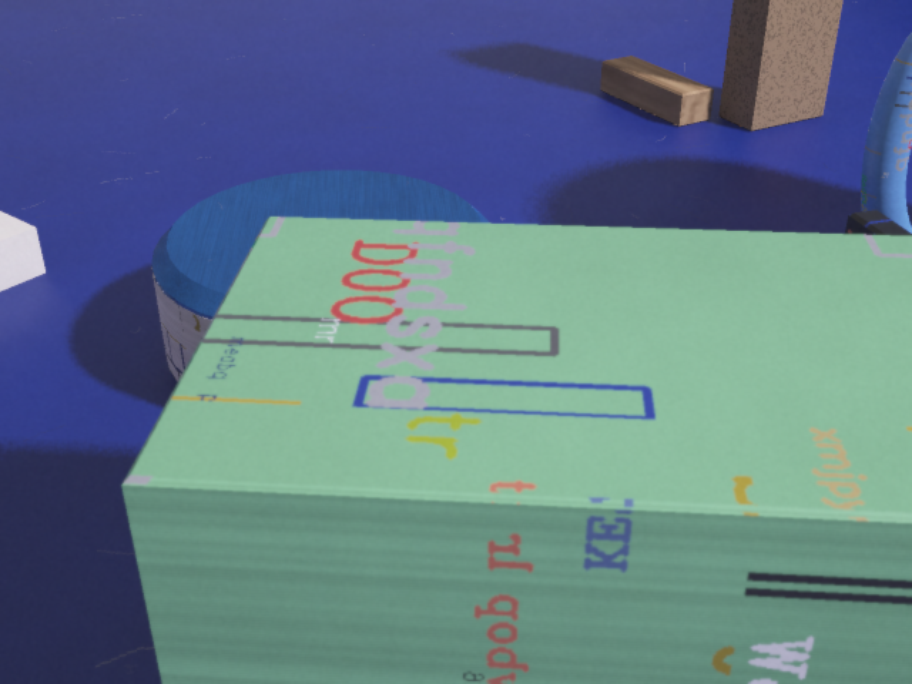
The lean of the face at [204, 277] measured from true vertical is 89°.
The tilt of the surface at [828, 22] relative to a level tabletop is 90°.
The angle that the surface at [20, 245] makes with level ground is 90°.
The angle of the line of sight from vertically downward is 59°.
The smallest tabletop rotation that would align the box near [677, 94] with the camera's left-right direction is 60°.
